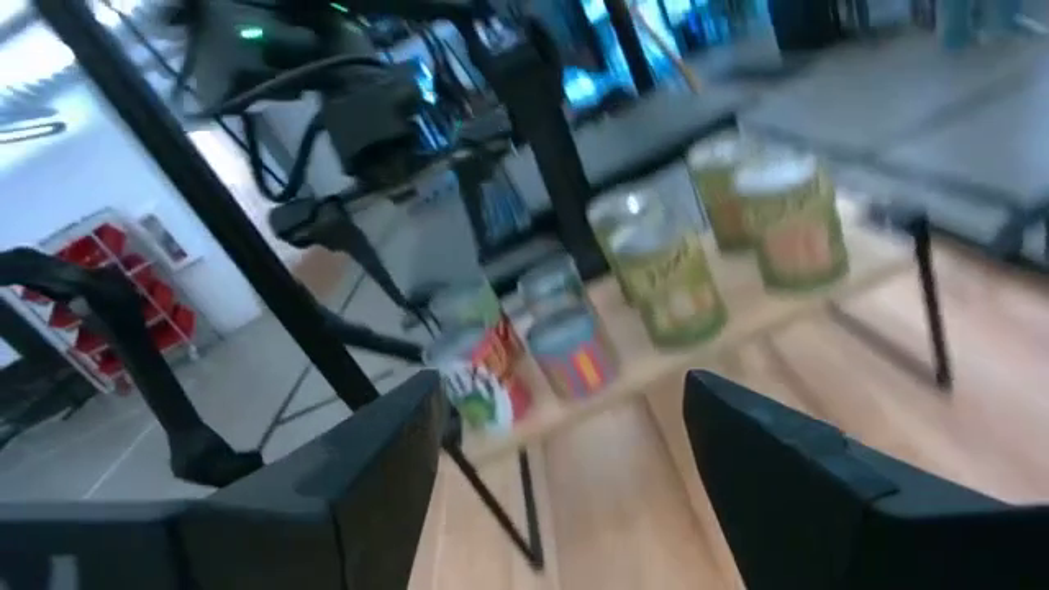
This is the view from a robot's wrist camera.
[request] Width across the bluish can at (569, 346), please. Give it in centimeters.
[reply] 5.5
